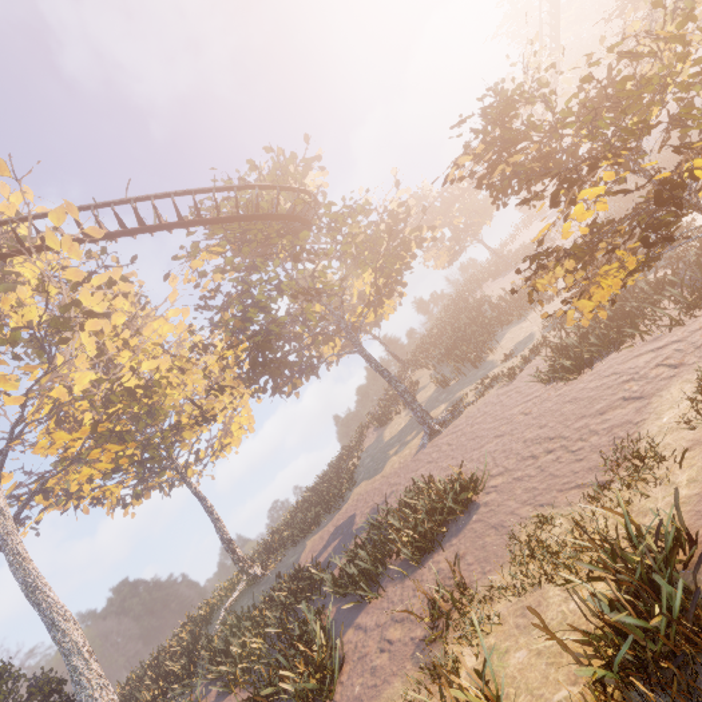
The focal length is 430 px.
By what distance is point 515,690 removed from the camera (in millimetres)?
6599

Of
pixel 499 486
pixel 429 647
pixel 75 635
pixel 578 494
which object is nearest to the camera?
pixel 429 647

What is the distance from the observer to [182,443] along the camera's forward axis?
26.8m

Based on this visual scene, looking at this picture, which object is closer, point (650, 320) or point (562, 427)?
point (562, 427)

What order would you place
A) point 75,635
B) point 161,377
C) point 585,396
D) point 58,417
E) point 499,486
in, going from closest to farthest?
point 499,486, point 585,396, point 75,635, point 161,377, point 58,417

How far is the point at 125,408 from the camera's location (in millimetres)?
23998

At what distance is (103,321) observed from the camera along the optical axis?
22448 mm

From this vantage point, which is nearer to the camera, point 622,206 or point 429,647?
point 429,647

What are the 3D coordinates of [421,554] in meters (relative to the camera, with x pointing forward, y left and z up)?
(12.25, -1.97, -5.74)

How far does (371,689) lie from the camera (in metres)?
9.01

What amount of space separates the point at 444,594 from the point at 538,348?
15123mm

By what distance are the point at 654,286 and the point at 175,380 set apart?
2811 centimetres

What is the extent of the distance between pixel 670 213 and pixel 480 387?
1789 cm

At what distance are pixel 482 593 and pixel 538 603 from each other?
5.29 ft

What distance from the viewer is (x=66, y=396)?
23101 mm

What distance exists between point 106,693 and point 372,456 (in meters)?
18.9

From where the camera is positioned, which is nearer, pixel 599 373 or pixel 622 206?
pixel 599 373

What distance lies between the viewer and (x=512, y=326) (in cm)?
2943

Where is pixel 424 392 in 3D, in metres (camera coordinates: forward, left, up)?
(33.66, -5.63, -3.21)

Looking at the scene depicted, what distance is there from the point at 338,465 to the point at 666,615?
29.7m

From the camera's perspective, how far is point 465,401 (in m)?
23.1

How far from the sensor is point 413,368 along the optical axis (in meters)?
39.6

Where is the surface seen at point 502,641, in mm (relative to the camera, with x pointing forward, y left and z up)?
(7810, -2669, -5167)
